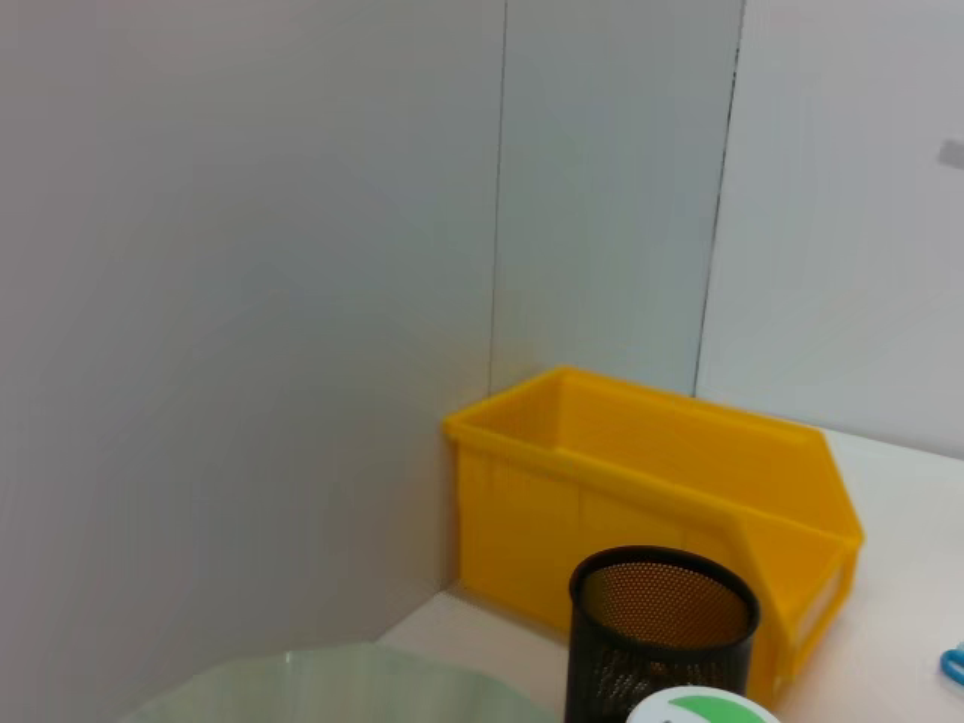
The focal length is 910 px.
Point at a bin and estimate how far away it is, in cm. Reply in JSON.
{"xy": [648, 482], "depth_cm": 48.2}
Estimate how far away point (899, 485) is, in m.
0.783
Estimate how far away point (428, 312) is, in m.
0.521
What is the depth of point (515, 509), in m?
0.545
